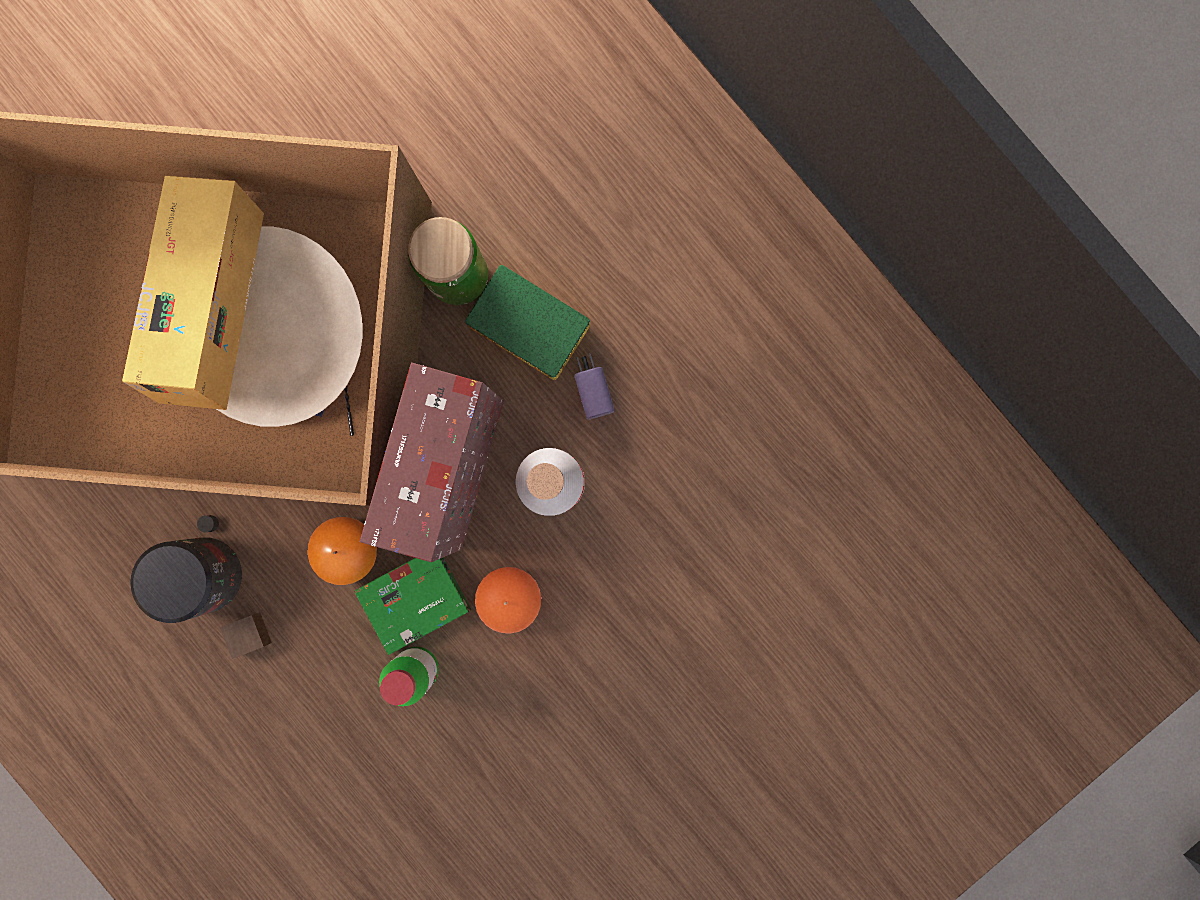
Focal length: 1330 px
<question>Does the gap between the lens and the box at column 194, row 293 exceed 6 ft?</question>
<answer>no</answer>
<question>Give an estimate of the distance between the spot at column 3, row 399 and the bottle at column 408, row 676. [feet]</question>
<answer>1.6</answer>
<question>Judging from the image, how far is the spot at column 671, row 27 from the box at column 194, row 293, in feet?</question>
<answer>1.8</answer>
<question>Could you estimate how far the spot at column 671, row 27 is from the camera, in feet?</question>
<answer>4.4</answer>
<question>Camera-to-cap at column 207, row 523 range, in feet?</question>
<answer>4.3</answer>
